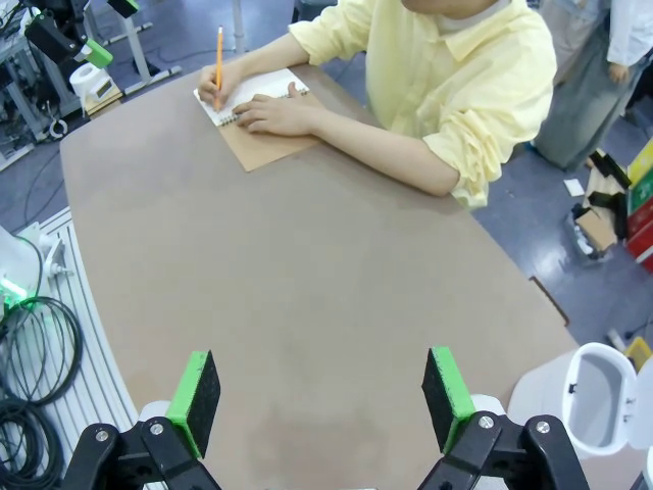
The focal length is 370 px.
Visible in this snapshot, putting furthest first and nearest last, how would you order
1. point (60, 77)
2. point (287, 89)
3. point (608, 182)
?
point (608, 182) > point (60, 77) > point (287, 89)

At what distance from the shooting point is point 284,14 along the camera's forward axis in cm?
255.0

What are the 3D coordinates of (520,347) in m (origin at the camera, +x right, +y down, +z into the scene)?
(0.286, 0.138, 0.487)

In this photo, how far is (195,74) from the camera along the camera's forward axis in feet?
2.463

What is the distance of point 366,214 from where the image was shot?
1.908ft

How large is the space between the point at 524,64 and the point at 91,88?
183.1 cm

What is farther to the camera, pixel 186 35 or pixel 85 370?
pixel 186 35

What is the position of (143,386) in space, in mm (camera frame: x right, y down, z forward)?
(-246, 177, 434)

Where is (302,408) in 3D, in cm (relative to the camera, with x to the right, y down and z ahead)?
(-3.1, 19.3, 43.7)

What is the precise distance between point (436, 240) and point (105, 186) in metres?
0.585

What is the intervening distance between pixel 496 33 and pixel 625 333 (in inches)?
70.67

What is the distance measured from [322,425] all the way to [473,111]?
1.639 ft

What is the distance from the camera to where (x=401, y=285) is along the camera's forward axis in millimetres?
526

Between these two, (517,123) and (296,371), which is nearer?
(296,371)

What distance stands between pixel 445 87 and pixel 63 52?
22.99 inches

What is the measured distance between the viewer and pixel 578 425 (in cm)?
40.5

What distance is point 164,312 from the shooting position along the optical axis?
486 mm

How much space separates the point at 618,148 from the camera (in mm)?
2208

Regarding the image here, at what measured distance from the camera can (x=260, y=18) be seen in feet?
8.226

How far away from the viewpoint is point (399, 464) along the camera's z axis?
407 mm

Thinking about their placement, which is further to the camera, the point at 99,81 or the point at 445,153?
the point at 99,81

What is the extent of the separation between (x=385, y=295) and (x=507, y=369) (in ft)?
0.691

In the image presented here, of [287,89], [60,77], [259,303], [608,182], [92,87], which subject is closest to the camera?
[259,303]
